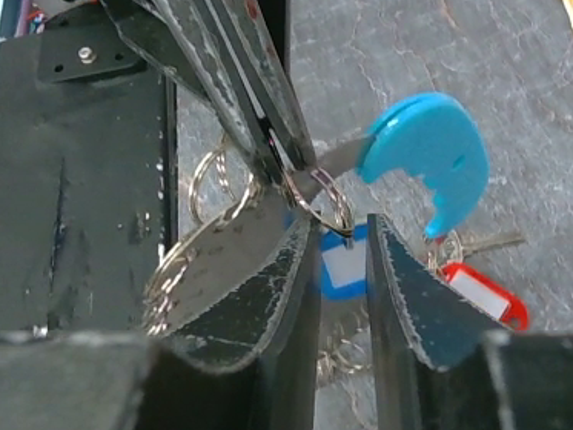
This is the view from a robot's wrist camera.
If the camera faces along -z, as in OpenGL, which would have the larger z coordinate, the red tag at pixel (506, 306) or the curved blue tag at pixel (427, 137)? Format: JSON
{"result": "the curved blue tag"}
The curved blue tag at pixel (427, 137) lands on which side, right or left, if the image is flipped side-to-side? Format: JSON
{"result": "left"}
